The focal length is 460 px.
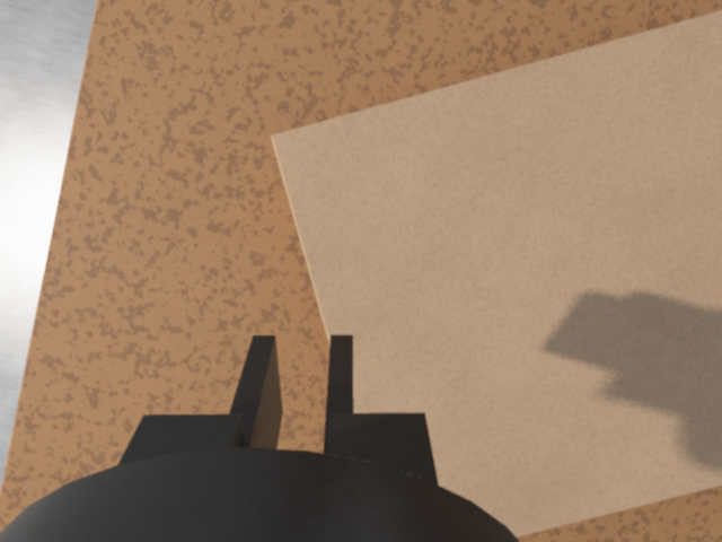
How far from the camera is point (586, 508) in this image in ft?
0.565

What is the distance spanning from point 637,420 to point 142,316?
19.4 cm

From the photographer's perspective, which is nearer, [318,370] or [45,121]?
[318,370]

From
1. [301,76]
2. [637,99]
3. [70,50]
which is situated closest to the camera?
[637,99]

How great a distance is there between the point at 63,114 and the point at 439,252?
89.4cm

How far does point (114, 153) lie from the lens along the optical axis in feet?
0.597

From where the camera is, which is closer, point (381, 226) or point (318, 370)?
point (381, 226)

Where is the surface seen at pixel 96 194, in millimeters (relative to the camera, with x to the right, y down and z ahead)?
(-105, -30, 184)

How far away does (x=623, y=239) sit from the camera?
6.40 inches

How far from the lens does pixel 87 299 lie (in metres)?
0.188

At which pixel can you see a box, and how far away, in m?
(535, 271), 0.163 m

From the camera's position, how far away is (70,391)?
0.628 feet

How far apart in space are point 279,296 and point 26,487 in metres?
0.135

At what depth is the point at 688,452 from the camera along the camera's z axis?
0.170m

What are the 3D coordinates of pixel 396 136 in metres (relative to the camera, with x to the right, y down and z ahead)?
(0.012, -0.046, 0.159)

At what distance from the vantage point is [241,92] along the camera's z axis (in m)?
0.180

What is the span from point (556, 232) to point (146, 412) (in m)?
0.177

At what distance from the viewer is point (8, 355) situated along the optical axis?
856 mm
